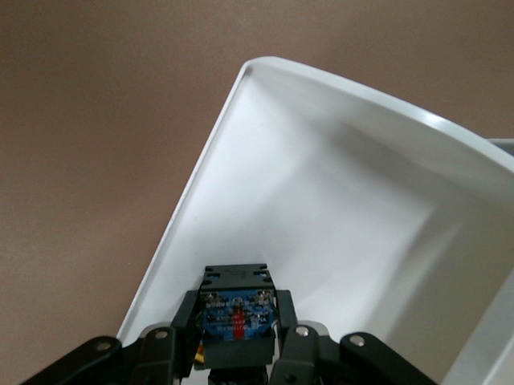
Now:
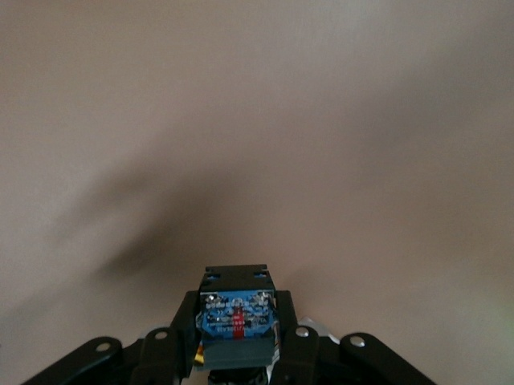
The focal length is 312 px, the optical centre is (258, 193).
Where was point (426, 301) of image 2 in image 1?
[499, 85]
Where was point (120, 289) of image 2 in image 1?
[27, 148]
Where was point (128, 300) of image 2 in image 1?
[47, 167]
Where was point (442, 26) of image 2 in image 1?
out of view
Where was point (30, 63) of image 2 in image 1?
out of view
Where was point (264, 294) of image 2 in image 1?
moved
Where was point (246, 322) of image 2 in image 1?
moved
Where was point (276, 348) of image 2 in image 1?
moved
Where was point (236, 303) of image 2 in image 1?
moved
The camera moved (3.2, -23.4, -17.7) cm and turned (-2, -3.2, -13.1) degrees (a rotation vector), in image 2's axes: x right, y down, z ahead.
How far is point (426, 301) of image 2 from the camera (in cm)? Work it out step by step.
Match in image 1: (499, 85)
Lens distortion: small
Corrected for the turn = (499, 85) rotated by (2, 3.2, 13.1) degrees = (552, 130)
Parallax in y = 130 - 301 = -171 px
Pixels from centre = 130 - 193 = -63 px
Depth = (focal length * move down - pixels from centre * move ahead) / parallax = (312 * (-23.4) - (-63) * (-17.7)) / (-171) = (-7300.8 - 1115.1) / (-171) = -8415.9 / (-171) = 49.2 cm
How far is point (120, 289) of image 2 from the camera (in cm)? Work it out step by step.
Match in image 1: (27, 148)
Lens distortion: small
Corrected for the turn = (27, 148) rotated by (2, 3.2, 13.1) degrees = (68, 91)
Parallax in y = 91 - 289 = -198 px
Pixels from centre = 91 - 193 = -102 px
Depth = (focal length * move down - pixels from centre * move ahead) / parallax = (312 * (-23.4) - (-102) * (-17.7)) / (-198) = (-7300.8 - 1805.4) / (-198) = -9106.2 / (-198) = 46.0 cm
